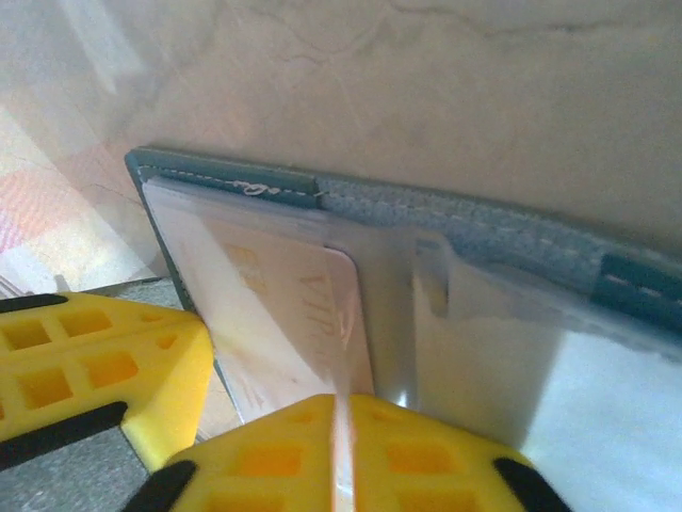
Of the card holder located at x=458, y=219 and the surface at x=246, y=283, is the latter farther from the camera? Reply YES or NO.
YES
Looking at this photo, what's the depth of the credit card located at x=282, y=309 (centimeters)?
8.7 centimeters
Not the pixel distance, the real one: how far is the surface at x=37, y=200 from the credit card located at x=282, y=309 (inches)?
5.7 inches
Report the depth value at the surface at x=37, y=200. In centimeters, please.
17.2 centimeters
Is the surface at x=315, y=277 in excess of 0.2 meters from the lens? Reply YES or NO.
NO
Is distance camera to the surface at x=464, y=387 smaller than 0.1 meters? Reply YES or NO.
YES
